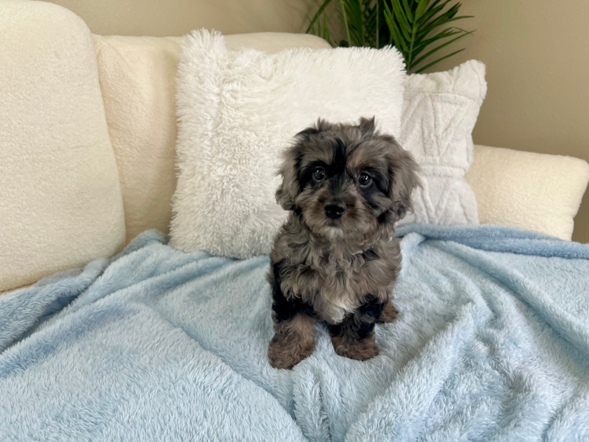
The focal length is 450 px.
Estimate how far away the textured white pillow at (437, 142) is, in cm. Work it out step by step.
Edge pixels: (466, 60), (456, 225)
True span ≈ 27.5 cm
Apparent span = √((466 - 456)² + (225 - 60)²) = 165 px
Depth = focal length × true span / apparent span = 450 × 27.5 / 165 = 75.0 cm
